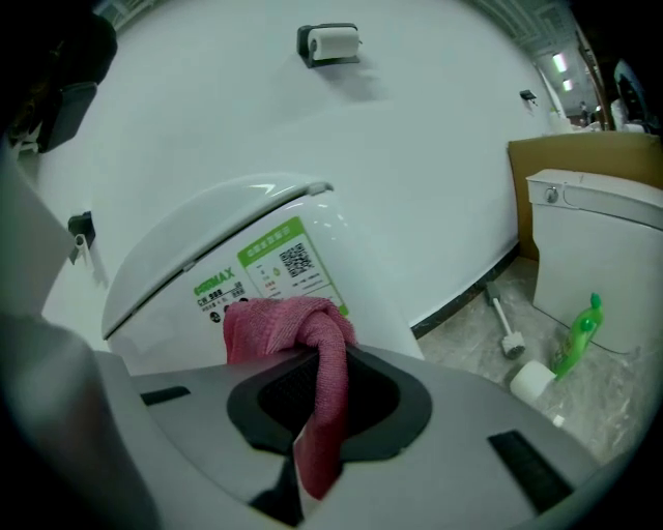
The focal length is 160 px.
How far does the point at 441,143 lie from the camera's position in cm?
36.2

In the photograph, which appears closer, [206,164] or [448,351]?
[206,164]

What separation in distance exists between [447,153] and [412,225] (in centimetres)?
28.5

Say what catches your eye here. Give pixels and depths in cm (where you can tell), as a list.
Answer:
- green bottle (575, 335)
- paper roll (530, 382)
- green-edged label (276, 264): 9.2 cm
- toilet brush (512, 344)
- pink cloth (311, 342): 9.3 cm

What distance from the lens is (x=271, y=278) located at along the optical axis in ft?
0.311

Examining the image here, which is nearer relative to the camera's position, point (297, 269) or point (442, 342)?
point (297, 269)

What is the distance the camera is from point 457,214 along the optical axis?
43.6 cm

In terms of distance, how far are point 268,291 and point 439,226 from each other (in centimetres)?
53.2

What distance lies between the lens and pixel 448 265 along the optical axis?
48.1 centimetres

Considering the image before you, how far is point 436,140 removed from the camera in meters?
0.357

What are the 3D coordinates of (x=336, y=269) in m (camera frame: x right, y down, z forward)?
(0.002, 0.002, 0.095)

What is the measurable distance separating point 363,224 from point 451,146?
1.406ft

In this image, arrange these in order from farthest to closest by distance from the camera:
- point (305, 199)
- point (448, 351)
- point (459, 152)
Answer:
1. point (448, 351)
2. point (459, 152)
3. point (305, 199)

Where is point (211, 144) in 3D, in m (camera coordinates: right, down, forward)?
(-0.307, -0.311, 0.276)

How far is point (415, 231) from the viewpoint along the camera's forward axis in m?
0.426

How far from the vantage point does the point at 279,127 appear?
29.7cm

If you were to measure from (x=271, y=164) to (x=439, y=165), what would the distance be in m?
0.488

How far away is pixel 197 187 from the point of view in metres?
0.300
